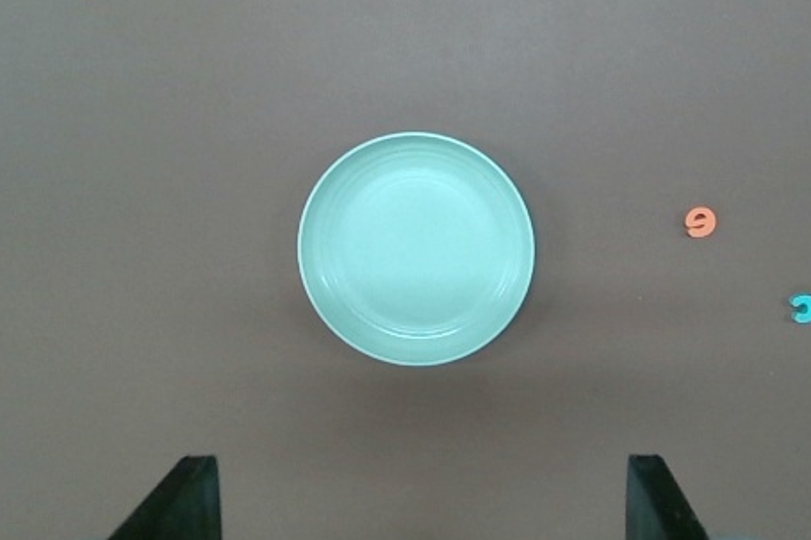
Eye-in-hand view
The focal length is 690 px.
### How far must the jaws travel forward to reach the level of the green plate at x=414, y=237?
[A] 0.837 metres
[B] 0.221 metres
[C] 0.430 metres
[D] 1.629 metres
C

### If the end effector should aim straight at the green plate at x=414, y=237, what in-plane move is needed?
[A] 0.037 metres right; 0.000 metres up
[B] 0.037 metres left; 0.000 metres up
B

